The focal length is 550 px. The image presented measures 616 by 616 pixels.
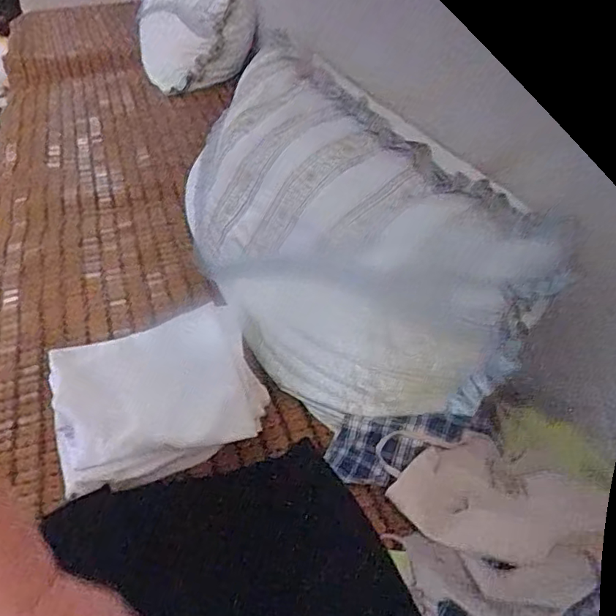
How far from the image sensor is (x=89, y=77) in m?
1.684

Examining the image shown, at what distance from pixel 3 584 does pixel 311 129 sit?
0.708 meters

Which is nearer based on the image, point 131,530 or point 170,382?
point 131,530

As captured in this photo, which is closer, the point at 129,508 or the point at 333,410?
the point at 129,508

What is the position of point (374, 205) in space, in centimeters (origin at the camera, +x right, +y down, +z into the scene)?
(8.4, -13.0, 70.2)

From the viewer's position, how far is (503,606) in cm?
51.4

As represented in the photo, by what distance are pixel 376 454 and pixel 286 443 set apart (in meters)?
0.115

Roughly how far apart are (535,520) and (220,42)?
4.563ft

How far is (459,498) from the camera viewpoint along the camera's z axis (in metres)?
0.592

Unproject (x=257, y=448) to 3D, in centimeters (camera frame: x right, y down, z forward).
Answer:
(-6.3, 17.4, 68.4)

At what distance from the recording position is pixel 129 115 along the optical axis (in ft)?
4.780

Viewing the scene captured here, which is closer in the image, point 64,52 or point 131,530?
point 131,530

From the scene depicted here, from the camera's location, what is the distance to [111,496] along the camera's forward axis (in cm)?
61.1

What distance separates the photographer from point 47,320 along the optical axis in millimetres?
877

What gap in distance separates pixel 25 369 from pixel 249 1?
36.92 inches

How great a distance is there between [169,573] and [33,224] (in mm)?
788

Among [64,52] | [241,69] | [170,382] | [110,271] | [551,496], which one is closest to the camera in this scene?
[551,496]

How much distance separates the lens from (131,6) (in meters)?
1.819

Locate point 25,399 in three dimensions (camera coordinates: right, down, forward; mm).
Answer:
(-381, 124, 745)

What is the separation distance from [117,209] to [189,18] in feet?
2.686

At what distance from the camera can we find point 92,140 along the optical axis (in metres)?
1.339

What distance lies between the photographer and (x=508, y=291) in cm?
56.1

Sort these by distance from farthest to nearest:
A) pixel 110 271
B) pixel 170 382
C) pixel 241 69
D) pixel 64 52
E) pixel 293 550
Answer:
pixel 64 52 → pixel 241 69 → pixel 110 271 → pixel 170 382 → pixel 293 550
